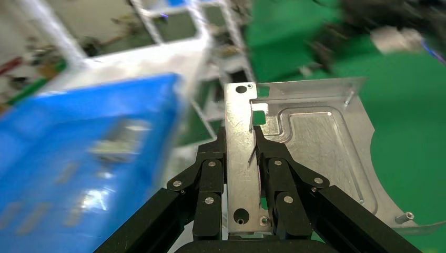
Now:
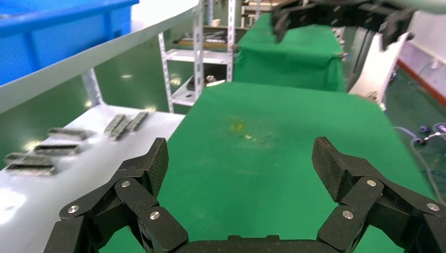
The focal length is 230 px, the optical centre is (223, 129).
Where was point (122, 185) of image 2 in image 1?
on the gripper
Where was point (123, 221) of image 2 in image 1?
on the gripper
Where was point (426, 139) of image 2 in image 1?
out of view
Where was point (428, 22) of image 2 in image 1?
out of view
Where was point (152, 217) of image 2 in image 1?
on the gripper
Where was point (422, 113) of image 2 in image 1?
out of view
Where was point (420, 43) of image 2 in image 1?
out of view
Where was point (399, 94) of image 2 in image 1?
out of view
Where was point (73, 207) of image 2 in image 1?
on the gripper
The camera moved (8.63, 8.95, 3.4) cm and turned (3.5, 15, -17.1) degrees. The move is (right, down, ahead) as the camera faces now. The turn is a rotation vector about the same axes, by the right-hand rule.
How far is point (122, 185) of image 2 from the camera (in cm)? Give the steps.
Same point in image 1: it moves with the camera, so can't triangulate
Depth ≈ 10.6 cm
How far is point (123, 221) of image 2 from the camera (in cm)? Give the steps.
Same point in image 1: it moves with the camera, so can't triangulate
Depth ≈ 10.5 cm
